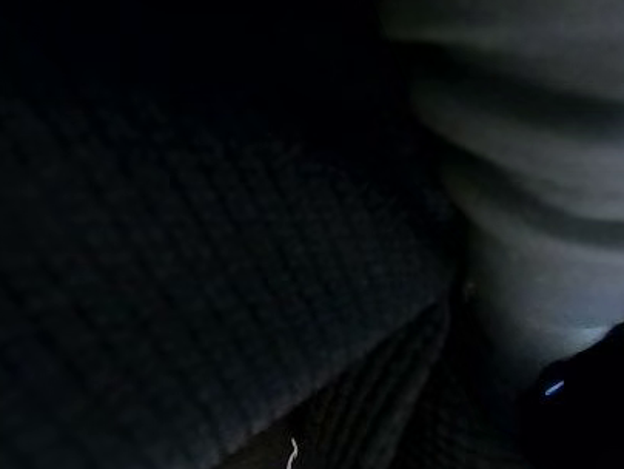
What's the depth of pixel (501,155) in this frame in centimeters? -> About 6.7 centimetres.
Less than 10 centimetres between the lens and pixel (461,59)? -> Yep.
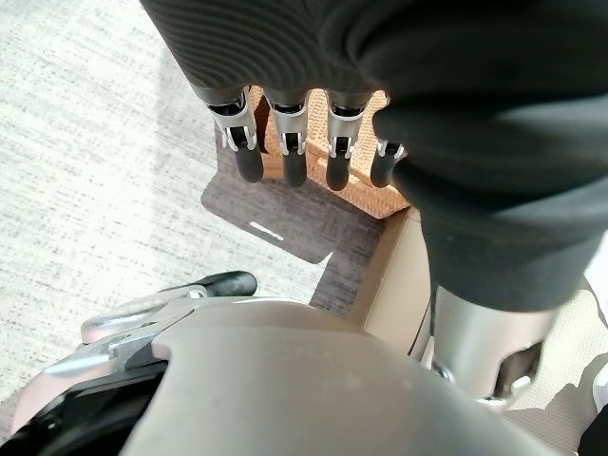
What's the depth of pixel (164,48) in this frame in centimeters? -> About 59.5 centimetres.
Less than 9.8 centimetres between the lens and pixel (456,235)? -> Yep.
